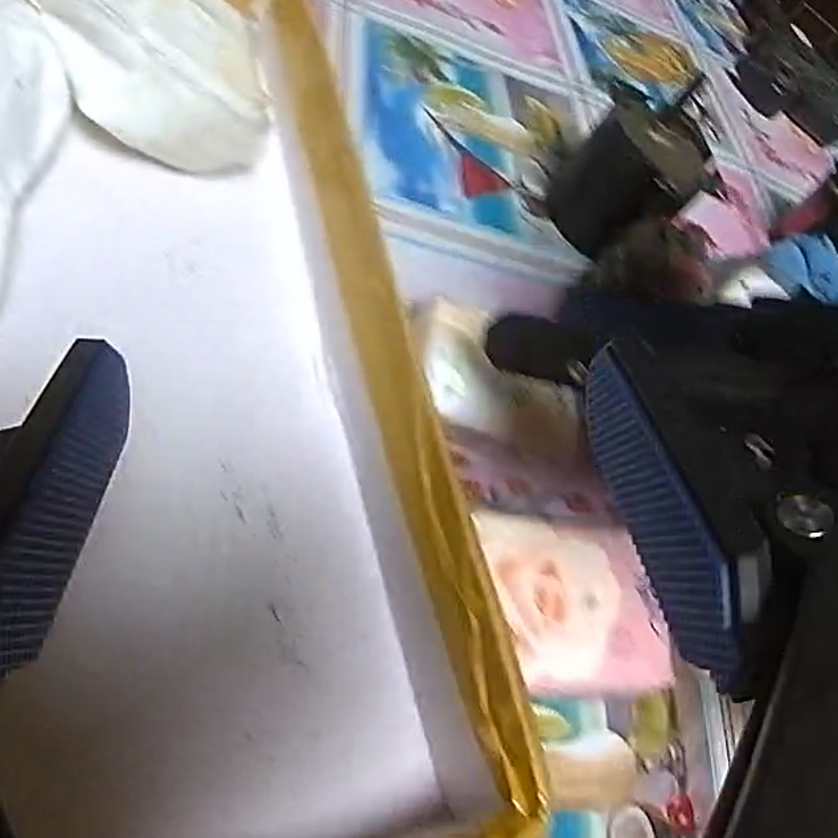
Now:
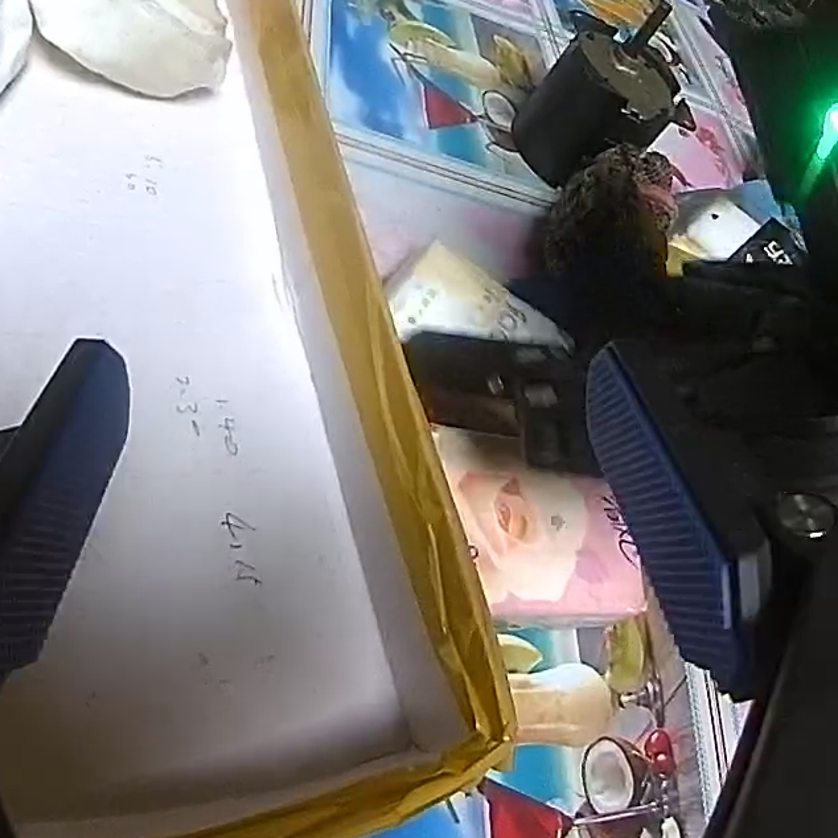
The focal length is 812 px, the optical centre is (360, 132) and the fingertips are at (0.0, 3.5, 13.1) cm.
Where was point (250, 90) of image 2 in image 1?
[290, 167]
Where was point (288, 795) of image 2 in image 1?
out of view
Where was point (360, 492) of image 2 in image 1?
[401, 576]
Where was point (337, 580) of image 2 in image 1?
[378, 663]
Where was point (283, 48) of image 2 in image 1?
[322, 120]
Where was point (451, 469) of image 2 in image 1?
[490, 554]
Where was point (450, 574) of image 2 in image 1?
[491, 662]
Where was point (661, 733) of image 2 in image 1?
[683, 796]
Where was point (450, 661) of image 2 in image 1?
[489, 742]
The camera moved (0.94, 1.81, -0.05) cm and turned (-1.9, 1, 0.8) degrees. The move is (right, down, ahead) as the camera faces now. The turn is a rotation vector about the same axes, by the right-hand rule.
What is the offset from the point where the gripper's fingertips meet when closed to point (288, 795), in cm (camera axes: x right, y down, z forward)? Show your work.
Match in image 1: out of view, so can't triangulate
Depth ≈ 13.8 cm
Right of the camera ≈ -1.6 cm
Down from the camera ≈ 15.0 cm
Offset = (right, down, depth) - fingertips = (-1.6, 15.0, 13.8) - (0.0, 3.5, 13.1) = (-1.6, 11.5, 0.7) cm
Would the fingertips close on that exact spot? no
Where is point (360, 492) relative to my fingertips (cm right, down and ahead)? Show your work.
Match in image 1: (401, 576)
Lens distortion: too large to triangulate
Depth ≈ 20.3 cm
Right of the camera ≈ 0.0 cm
Down from the camera ≈ 9.7 cm
Offset = (right, down, depth) - fingertips = (0.0, 9.7, 20.3) - (0.0, 3.5, 13.1) = (0.0, 6.2, 7.2) cm
Would the fingertips close on that exact spot? no
